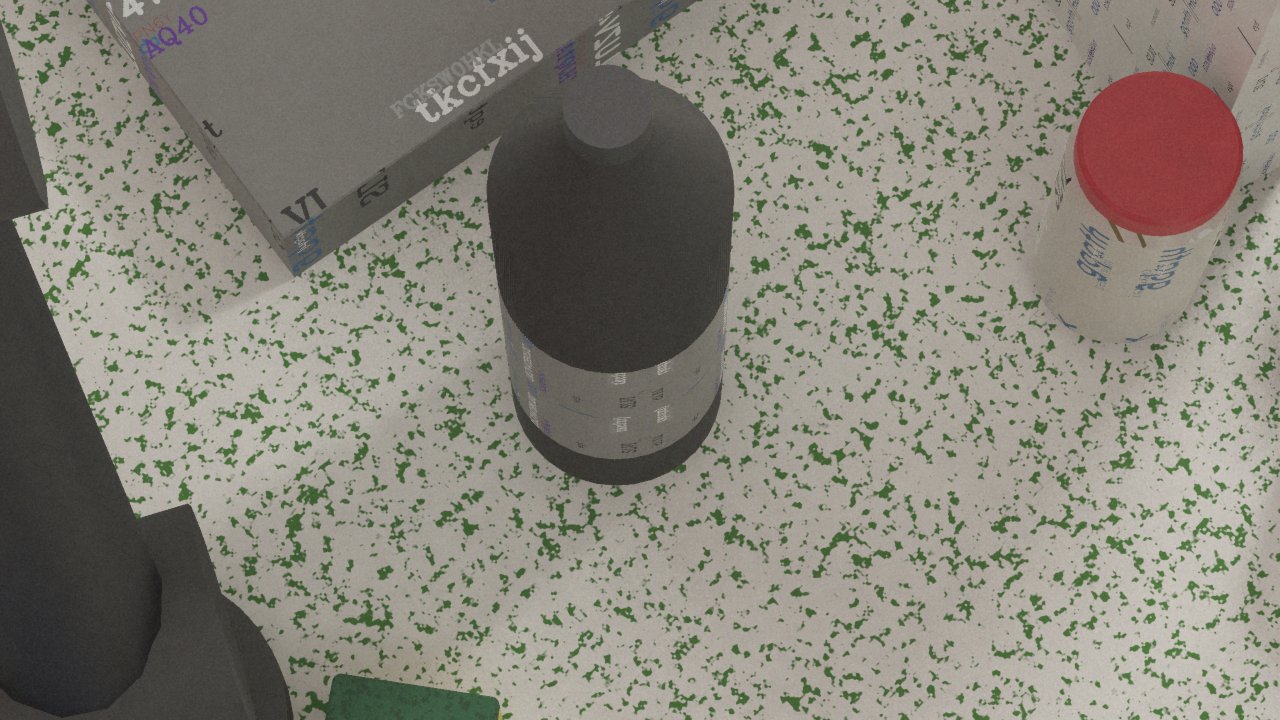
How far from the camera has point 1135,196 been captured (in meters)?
1.311

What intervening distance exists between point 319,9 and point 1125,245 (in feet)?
1.164

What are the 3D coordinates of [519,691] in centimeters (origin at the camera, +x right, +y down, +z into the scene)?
(-4.9, 13.5, 140.0)

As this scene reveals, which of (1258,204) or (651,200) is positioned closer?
(651,200)

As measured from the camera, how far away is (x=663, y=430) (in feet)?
4.479

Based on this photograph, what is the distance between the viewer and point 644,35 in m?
1.485

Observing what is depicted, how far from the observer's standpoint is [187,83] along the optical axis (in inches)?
56.23

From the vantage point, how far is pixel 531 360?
1306 mm

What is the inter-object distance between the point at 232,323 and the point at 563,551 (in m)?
0.172

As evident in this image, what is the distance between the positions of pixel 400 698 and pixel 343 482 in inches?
4.27

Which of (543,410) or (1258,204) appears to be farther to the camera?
(1258,204)

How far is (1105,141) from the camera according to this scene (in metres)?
1.318

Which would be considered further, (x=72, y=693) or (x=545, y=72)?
(x=545, y=72)

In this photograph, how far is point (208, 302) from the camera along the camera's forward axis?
1.451m

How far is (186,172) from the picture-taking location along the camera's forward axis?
1.469 metres

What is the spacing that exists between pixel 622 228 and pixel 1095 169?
22.7 centimetres

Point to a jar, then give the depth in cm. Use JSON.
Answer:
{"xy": [1137, 206], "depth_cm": 131.0}

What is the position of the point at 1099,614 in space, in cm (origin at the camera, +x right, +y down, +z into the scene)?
(18.8, 10.4, 140.9)
